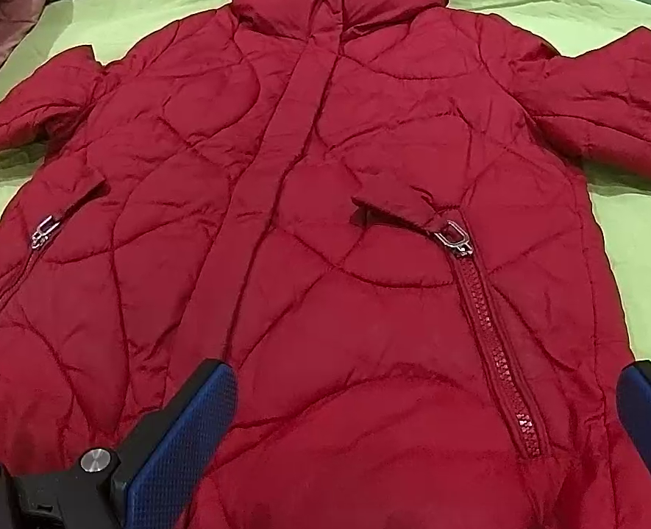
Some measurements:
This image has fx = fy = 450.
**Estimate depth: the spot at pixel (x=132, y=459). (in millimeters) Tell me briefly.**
About 77 mm from the camera.

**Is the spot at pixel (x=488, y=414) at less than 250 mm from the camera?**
Yes

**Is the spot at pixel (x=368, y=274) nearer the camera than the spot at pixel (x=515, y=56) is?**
Yes

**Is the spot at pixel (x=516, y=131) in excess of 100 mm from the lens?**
Yes

